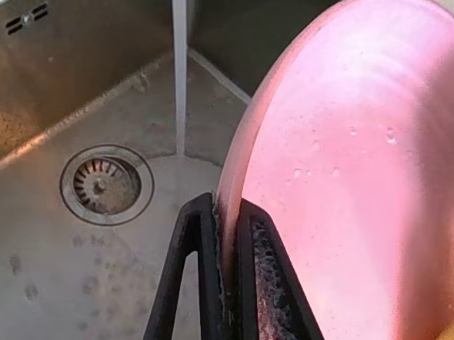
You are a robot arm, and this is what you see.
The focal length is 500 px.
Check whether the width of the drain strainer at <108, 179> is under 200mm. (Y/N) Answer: Y
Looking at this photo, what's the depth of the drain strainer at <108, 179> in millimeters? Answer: 622mm
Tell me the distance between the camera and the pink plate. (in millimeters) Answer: 215mm
